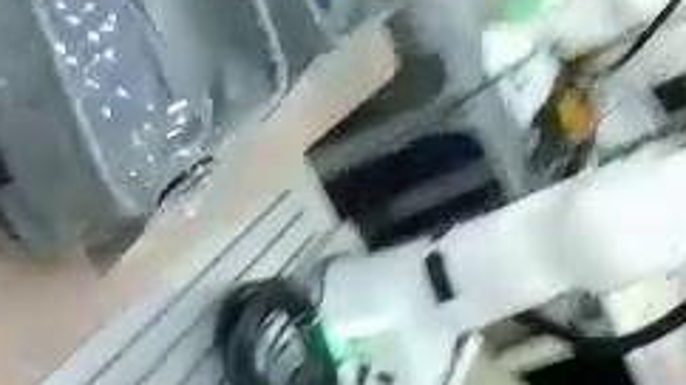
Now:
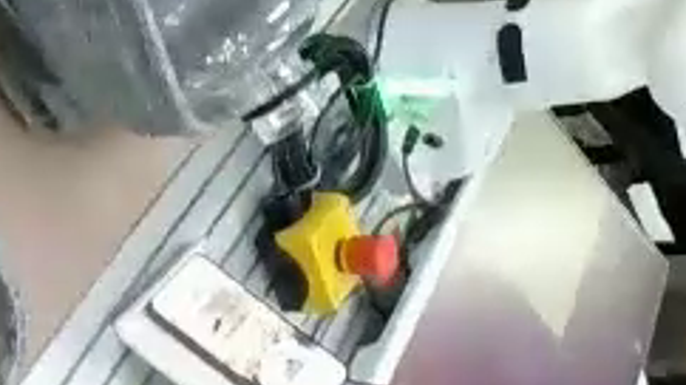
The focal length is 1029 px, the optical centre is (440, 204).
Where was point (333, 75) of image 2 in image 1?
[280, 311]
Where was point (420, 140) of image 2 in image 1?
[373, 376]
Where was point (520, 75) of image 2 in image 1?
[449, 292]
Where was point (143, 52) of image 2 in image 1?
[74, 133]
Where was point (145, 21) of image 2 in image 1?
[73, 105]
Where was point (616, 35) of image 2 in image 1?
[528, 231]
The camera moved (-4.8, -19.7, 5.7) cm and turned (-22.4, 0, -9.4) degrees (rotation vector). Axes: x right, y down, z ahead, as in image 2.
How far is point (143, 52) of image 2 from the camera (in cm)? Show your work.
Same point in image 1: (74, 133)
Lens distortion: too large to triangulate
Depth ~ 39.4 cm
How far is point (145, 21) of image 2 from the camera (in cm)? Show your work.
Same point in image 1: (73, 105)
Lens distortion: too large to triangulate
Depth ~ 38.6 cm
